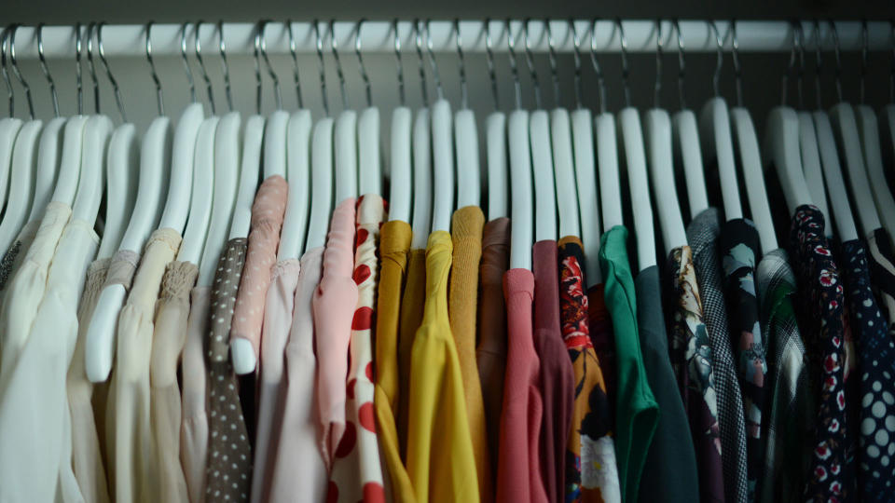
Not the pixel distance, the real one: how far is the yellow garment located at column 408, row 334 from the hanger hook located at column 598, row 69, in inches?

11.1 inches

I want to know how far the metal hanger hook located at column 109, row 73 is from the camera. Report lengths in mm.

882 millimetres

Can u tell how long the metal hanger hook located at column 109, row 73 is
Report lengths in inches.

3.2 inches

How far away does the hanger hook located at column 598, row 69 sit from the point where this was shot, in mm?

887 millimetres

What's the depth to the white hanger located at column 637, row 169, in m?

0.843 metres

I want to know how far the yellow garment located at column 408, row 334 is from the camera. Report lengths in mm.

764 millimetres

